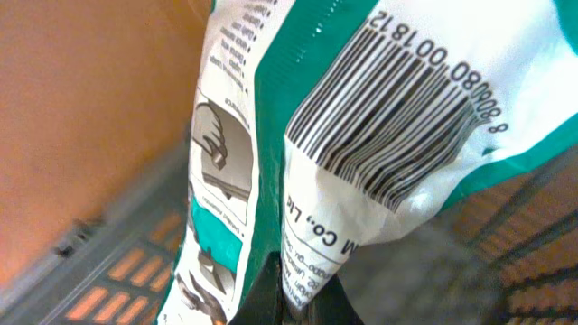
Q1. Checking: how far is the spot at <475, 286> from the spot at <125, 138>? In inches, please.
A1. around 15.0 inches

Q2. Estimate the distance from the camera to the spot at <125, 138>. In inches, please.
A2. around 9.1 inches

Q3. Is the spot at <475, 286> further away from the camera than the spot at <98, 86>? (yes/no)
A3. yes

